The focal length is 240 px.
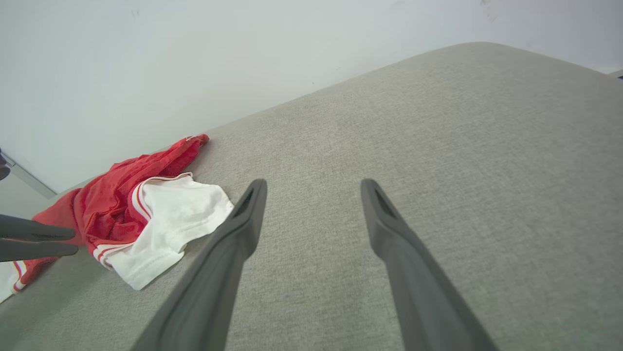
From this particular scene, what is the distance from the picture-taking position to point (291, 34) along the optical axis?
21.18 inches

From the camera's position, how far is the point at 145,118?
25.28 inches

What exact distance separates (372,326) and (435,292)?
103 millimetres

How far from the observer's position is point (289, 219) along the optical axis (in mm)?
215

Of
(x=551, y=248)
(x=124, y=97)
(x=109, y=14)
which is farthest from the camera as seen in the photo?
(x=124, y=97)

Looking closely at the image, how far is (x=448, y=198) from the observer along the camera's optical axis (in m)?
0.183

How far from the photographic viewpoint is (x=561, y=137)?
19.2 cm

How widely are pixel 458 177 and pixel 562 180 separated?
68mm

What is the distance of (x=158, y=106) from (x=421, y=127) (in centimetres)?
65.0

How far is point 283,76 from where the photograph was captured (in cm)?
59.0

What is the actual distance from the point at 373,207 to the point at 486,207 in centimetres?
13.1

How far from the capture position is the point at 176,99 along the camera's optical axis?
0.615 m

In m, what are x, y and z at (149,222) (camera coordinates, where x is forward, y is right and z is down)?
(0.233, -0.159, 0.049)

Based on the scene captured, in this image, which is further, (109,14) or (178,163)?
(109,14)

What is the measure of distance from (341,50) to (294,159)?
1.321ft

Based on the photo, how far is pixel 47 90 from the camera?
58.7 centimetres

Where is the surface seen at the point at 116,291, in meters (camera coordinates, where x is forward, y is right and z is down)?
(0.222, -0.186, 0.114)

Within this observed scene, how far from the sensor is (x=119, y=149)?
696mm

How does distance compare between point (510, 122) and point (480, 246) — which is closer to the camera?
point (480, 246)

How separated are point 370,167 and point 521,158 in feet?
0.397

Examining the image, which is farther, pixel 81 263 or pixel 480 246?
pixel 81 263

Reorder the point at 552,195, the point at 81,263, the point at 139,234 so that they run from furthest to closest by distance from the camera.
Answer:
the point at 81,263, the point at 139,234, the point at 552,195

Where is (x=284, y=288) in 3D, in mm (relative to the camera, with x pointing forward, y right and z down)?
(174, -19, 85)
